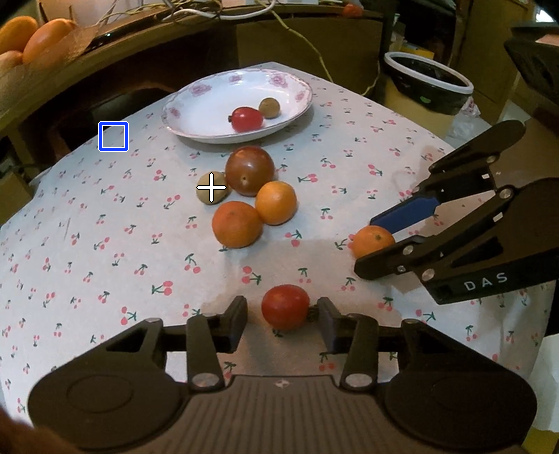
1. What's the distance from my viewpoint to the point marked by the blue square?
29.7 centimetres.
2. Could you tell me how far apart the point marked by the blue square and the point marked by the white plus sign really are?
23.3 centimetres.
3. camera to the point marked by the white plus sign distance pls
20.6 centimetres.
